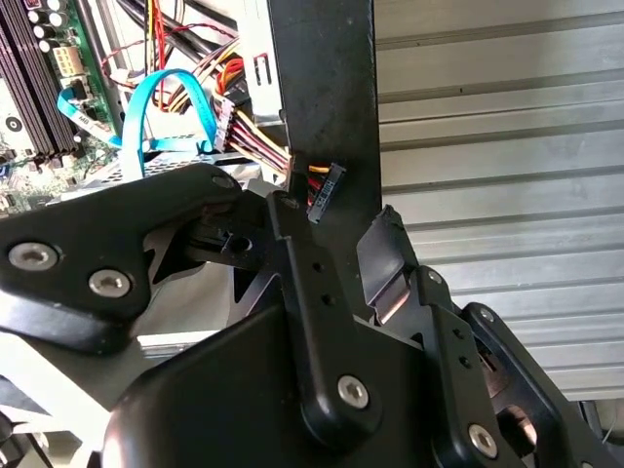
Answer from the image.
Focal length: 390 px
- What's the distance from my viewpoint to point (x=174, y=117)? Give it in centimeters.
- About 30.5 centimetres
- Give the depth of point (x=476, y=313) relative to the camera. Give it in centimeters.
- About 11.8 centimetres
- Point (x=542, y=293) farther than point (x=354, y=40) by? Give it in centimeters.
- About 26.4 centimetres
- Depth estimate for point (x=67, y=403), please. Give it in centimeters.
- About 6.2 centimetres
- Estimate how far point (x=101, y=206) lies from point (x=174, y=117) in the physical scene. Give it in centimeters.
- About 24.8 centimetres
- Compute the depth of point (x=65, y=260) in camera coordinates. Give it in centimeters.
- About 6.8 centimetres
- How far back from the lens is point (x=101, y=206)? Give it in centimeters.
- About 8.2 centimetres
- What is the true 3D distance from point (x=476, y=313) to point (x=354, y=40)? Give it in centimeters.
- About 10.0 centimetres
